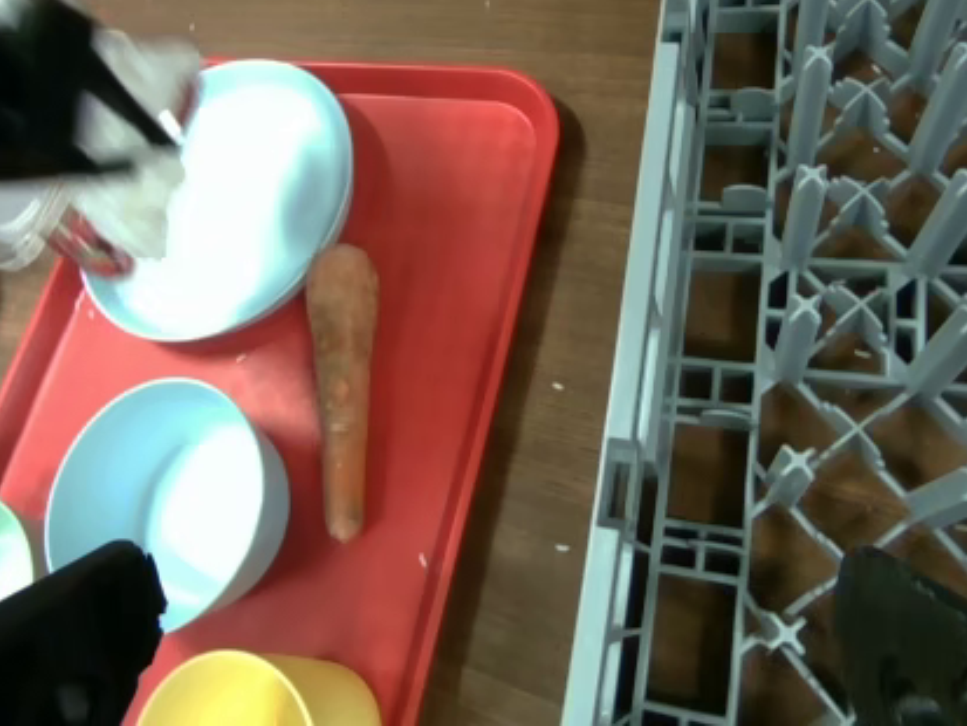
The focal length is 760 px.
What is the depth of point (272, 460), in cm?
36.2
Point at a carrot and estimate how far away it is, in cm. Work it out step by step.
Position in the image: (340, 279)
Edge pixels: (343, 244), (343, 539)
Size in the image = 539 − 244 = 295 px
Physical size ≈ 14.3 cm
Distance from the camera = focal length × physical size / size in the image = 760 × 14.3 / 295 = 36.8 cm
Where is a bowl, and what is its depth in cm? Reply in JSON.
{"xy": [174, 483], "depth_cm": 39.9}
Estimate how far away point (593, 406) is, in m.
0.360
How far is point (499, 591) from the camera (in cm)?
34.1
